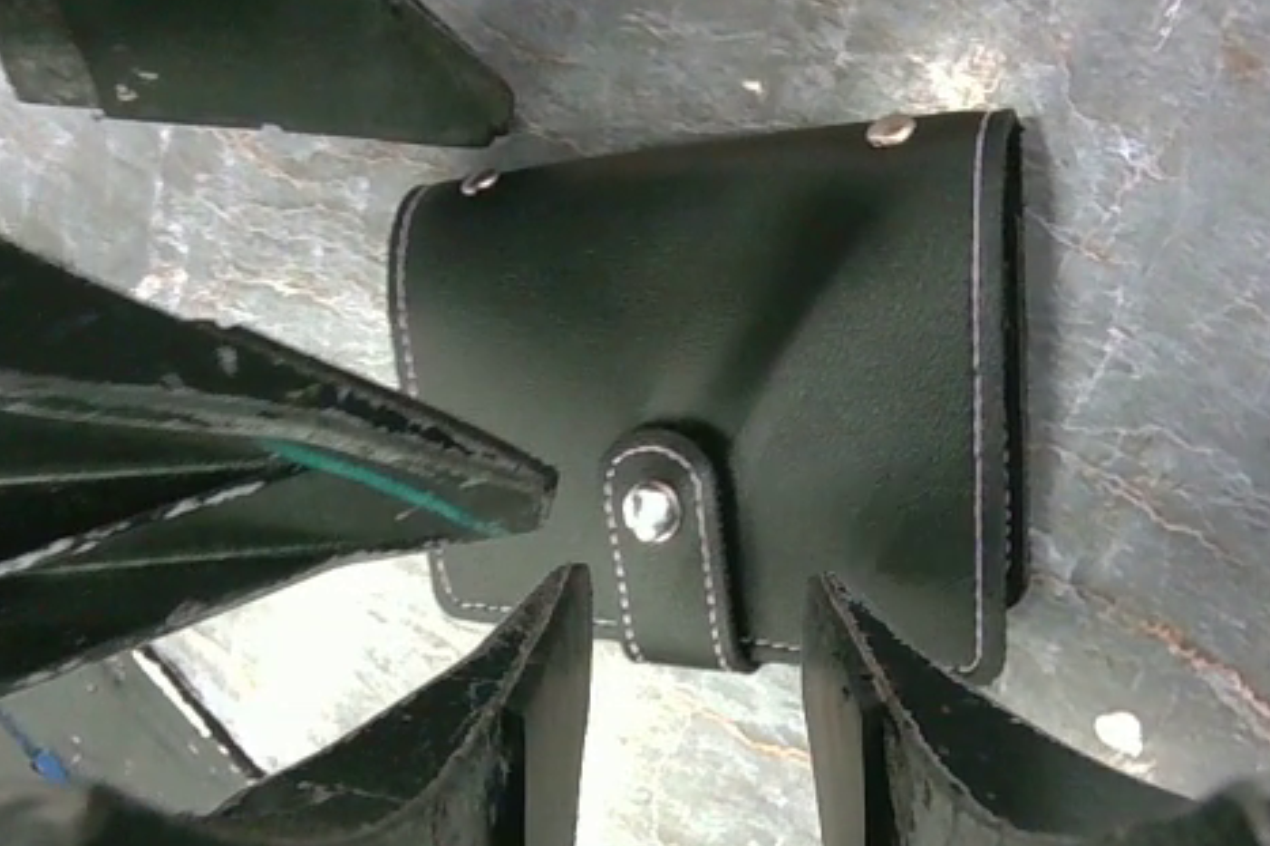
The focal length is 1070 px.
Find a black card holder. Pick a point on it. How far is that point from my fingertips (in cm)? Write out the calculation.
Where the fingertips would meet: at (692, 592), depth: about 14.9 cm
Black card holder: at (751, 338), depth: about 16.0 cm
Forward = object depth - fingertip depth = 16.0 - 14.9 = 1.1 cm
Right of the fingertips: about 0.9 cm
Down from the fingertips: about -3.7 cm
Distance = sqrt(forward^2 + right^2 + down^2) = sqrt(1.1^2 + 0.9^2 + (-3.7)^2) = 4.0 cm
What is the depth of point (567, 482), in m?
0.181
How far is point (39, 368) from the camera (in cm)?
9.1
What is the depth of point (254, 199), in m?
0.224
